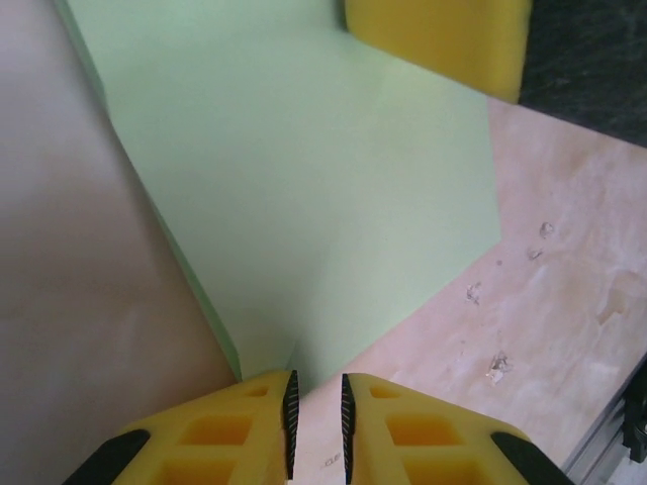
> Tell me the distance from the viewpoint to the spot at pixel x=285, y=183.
0.084 meters
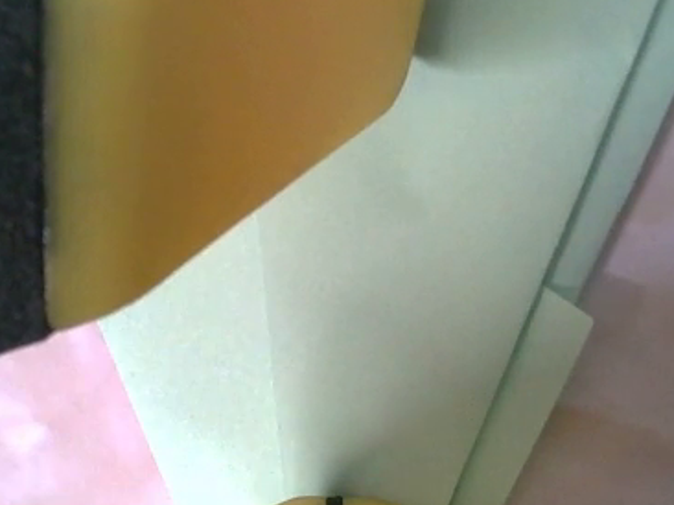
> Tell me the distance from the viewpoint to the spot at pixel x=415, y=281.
0.080 meters
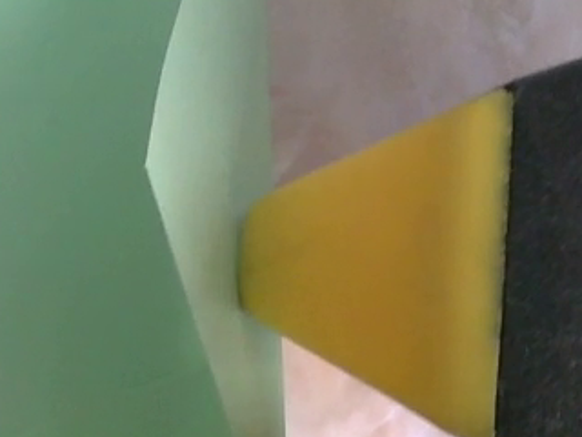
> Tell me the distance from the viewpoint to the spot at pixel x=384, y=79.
0.186 meters
